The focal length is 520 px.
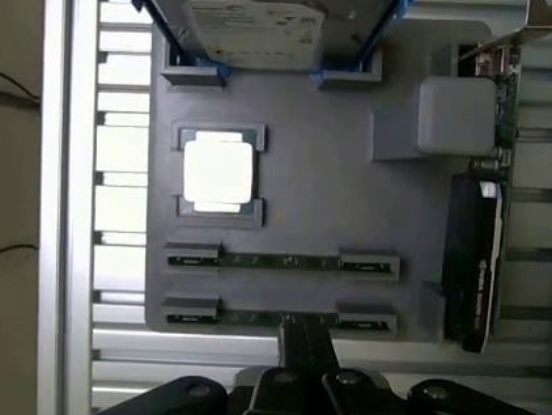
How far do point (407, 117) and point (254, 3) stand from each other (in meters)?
0.080

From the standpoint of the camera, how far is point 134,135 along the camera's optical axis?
0.336 metres

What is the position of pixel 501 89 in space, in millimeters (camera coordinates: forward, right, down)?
(261, 114, -60)

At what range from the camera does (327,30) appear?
9.31 inches

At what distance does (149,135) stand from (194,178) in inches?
1.73

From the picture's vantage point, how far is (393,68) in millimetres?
325

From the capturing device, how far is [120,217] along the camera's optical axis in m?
0.340

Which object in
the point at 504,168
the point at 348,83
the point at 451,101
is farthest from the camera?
the point at 348,83

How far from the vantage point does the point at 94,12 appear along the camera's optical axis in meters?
0.331

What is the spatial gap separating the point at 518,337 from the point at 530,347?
11 mm

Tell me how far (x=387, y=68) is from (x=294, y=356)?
0.241 metres

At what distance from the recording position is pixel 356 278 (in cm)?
33.1

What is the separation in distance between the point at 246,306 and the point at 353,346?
0.077 meters

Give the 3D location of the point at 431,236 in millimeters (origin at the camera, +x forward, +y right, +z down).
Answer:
(332, 99, 18)

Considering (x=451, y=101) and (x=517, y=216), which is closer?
(x=451, y=101)

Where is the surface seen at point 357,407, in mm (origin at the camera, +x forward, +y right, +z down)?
(98, 15, 38)

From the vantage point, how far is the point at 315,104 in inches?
12.87

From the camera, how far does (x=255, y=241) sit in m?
0.333

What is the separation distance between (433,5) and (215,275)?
8.86 inches

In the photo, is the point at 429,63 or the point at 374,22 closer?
the point at 374,22

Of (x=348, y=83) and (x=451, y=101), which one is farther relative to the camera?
(x=348, y=83)

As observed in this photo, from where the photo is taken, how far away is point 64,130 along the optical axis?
337mm

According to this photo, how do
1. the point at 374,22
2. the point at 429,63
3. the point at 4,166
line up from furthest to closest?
1. the point at 4,166
2. the point at 429,63
3. the point at 374,22
